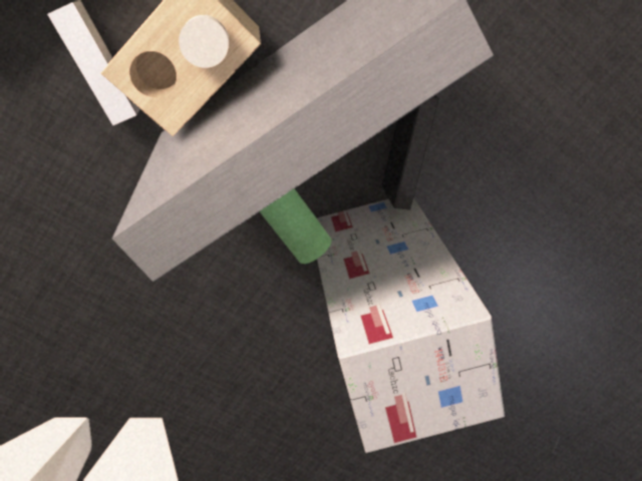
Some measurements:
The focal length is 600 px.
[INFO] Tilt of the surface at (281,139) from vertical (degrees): 90°
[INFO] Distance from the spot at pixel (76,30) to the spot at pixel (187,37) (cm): 9.0 centimetres
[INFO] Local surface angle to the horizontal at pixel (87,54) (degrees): 0°
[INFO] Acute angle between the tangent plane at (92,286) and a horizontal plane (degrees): 0°
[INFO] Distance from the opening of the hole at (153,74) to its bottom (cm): 1.9 centimetres
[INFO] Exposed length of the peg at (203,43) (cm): 1.1 centimetres
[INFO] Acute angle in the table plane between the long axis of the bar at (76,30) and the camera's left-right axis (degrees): 68°
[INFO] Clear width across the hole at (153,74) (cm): 2.2 centimetres
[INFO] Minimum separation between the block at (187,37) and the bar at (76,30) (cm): 0.9 centimetres
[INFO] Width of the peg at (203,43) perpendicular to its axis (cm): 2.2 centimetres
